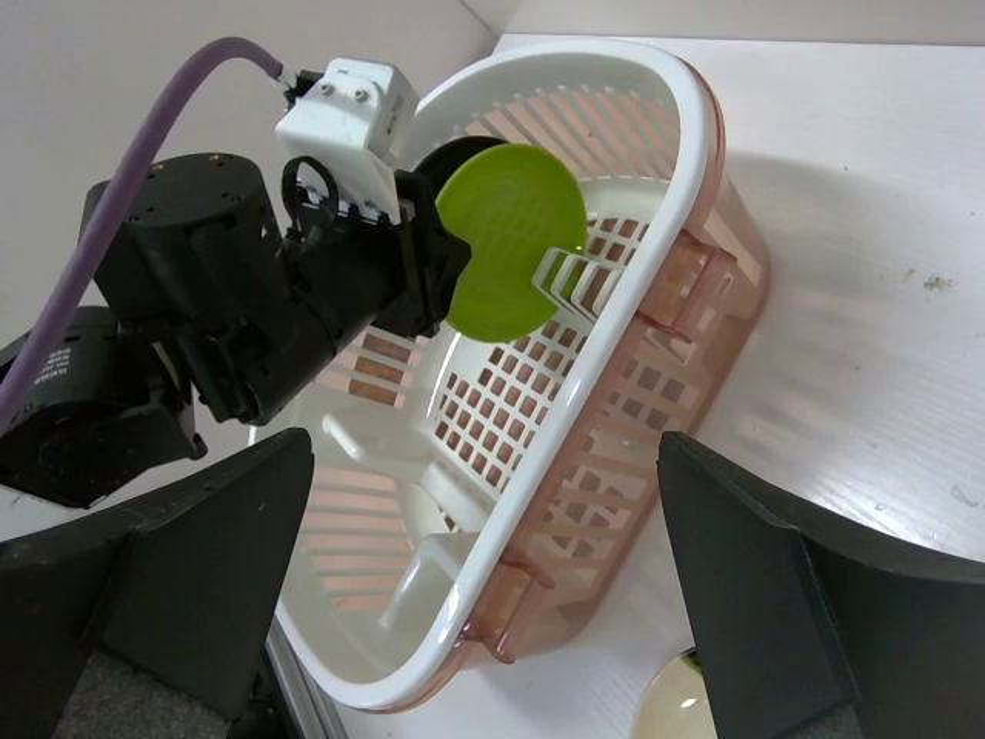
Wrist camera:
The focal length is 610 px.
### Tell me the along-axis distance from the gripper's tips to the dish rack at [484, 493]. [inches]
6.4

